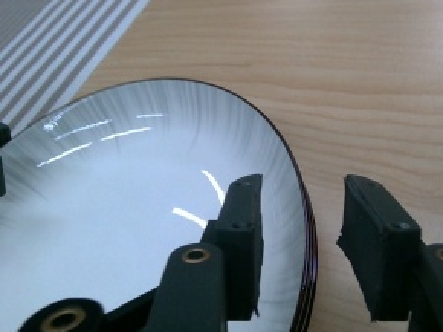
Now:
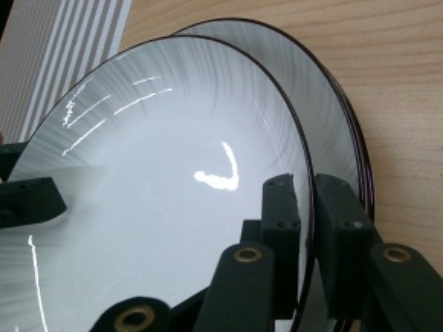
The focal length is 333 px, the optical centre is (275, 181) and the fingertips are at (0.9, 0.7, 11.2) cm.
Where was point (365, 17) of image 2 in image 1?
[324, 130]
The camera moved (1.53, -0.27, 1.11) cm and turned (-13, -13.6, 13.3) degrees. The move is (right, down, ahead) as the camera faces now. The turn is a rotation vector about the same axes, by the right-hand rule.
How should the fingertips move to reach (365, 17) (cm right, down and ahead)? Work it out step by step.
Match in image 1: (324, 130)
Lens distortion: small
Corrected for the turn = (324, 130) rotated by (13, 13.6, -13.3) degrees = (391, 21)
Disparity in x = 391 − 365 = 26 px
Pixels from centre = 391 − 275 = 116 px
Depth = (focal length × move right − pixels from centre × move ahead) / disparity = (333 × 1.53 − 116 × 1.11) / 26 = (509.49 − 128.76) / 26 = 380.73 / 26 = 14.6 cm
Right of the camera = (x − centre x) × depth / focal length = (365 − 275) × 14.6 / 333 = 3.9 cm
Down from the camera = (y − centre y) × depth / focal length = (17 − 181) × 14.6 / 333 = -7.2 cm
From the fingertips = (right, down, depth) − fingertips = (3.9, -7.2, 14.6) − (0.9, 0.7, 11.2) = (3.0, -7.9, 3.4) cm
Would closing now pinch that exact spot? no
